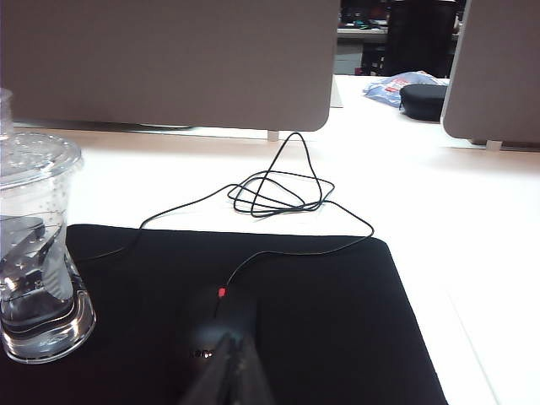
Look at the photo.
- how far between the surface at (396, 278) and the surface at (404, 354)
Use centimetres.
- My estimate is 9 cm.
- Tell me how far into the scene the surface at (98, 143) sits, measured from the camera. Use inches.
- I'd estimate 27 in.
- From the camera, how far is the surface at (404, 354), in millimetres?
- I'd estimate 286 mm.
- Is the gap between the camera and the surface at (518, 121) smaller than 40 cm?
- No
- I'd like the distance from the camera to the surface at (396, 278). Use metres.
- Around 0.36 m.
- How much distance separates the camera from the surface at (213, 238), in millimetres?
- Somewhere near 420 mm.
